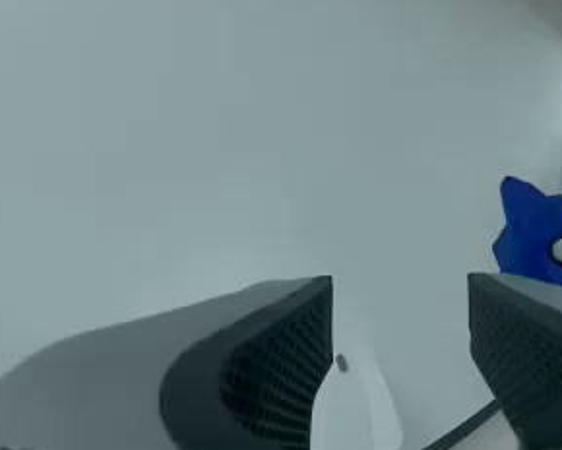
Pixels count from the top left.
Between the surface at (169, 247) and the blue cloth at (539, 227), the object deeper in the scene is the surface at (169, 247).
